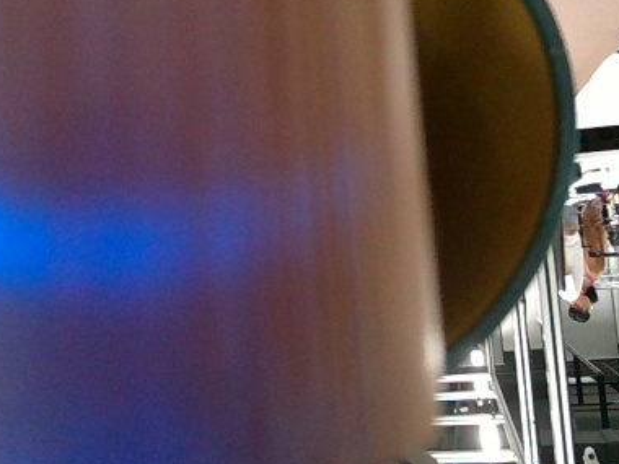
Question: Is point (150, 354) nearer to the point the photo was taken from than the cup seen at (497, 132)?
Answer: Yes.

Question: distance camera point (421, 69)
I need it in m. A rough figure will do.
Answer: 0.12 metres.

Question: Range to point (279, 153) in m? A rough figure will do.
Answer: 0.07 metres.

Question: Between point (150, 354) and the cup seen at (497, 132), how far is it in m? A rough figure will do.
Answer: 0.07 metres.

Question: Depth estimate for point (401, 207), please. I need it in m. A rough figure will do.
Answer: 0.07 metres.

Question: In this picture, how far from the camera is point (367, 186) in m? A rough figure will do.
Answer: 0.07 metres.

